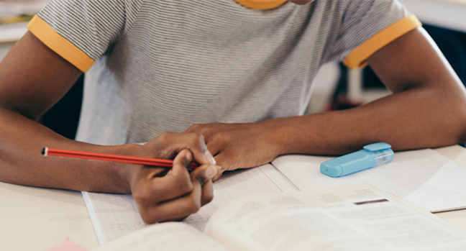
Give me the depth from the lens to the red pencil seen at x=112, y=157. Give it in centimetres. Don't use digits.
Fifty-two centimetres.
